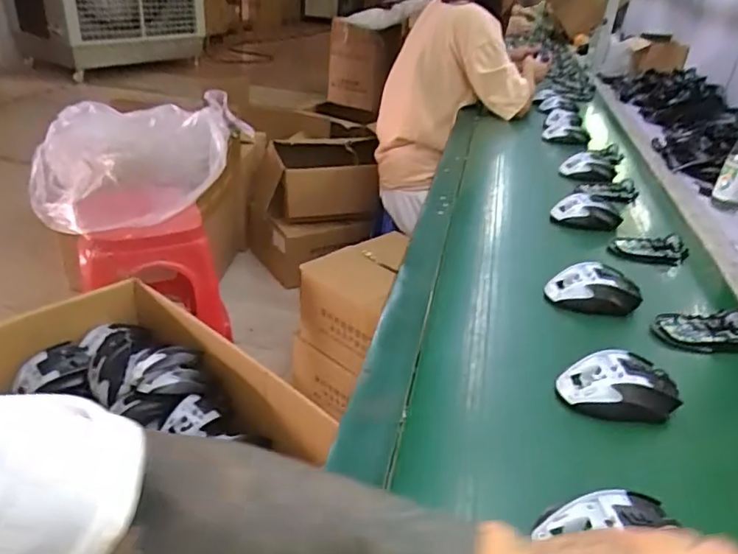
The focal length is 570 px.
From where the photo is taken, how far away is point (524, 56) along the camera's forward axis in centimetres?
186.2

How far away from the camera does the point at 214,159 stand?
5.450ft

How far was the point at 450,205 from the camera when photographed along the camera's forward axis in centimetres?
95.1

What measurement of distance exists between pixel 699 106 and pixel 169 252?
1557mm

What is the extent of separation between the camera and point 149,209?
4.551 feet

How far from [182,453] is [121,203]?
1.206 m

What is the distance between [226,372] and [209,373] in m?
0.025

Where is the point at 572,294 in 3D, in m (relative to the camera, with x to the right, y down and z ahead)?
(0.256, 0.022, 0.717)

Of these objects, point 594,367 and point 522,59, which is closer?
point 594,367

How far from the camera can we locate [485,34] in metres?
1.654

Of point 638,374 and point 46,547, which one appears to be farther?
point 638,374

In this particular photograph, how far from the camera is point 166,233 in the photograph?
142.4cm

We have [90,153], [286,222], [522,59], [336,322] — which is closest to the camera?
[336,322]

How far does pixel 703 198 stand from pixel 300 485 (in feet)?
3.700

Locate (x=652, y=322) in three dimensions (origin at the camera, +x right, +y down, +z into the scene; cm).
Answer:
(35.1, 5.6, 70.3)

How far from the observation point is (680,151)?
1362 millimetres

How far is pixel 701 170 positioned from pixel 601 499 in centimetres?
106.9

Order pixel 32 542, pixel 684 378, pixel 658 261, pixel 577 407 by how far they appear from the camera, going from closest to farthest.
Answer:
1. pixel 32 542
2. pixel 577 407
3. pixel 684 378
4. pixel 658 261

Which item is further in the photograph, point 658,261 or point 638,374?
point 658,261

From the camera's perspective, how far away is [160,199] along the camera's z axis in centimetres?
144.0

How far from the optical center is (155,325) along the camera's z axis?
3.230 feet

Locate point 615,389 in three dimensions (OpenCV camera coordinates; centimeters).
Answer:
(23.3, 10.6, 53.9)

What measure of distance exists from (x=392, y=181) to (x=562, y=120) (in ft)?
1.766
